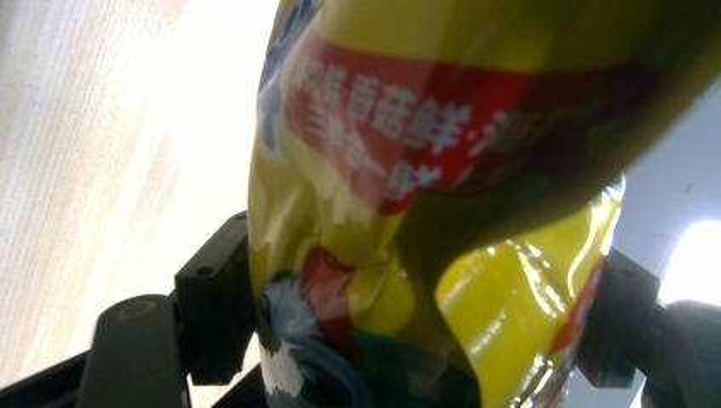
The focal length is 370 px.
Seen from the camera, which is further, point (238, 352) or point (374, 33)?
point (238, 352)

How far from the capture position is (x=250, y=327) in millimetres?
81

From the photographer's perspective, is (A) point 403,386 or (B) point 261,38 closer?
(A) point 403,386

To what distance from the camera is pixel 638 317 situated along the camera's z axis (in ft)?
0.234

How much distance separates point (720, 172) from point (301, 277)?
4.511 ft

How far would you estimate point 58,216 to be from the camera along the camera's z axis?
0.537ft

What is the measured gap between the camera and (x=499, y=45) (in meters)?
0.041

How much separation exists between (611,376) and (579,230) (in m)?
0.036

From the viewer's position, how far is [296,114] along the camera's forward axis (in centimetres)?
5.8

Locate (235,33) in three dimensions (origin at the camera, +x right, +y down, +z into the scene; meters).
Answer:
(-0.075, -0.103, 0.222)

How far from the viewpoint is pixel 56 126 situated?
14.6cm

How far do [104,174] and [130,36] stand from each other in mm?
65

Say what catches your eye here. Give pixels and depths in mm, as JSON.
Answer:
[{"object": "snack bag", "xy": [442, 211], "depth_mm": 51}]

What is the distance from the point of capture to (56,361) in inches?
7.83

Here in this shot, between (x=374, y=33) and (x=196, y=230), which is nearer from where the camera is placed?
(x=374, y=33)

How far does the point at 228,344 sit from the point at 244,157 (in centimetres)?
23.7

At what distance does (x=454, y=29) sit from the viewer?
4.2 cm

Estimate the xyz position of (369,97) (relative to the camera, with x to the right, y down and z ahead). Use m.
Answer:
(0.001, -0.014, 0.049)
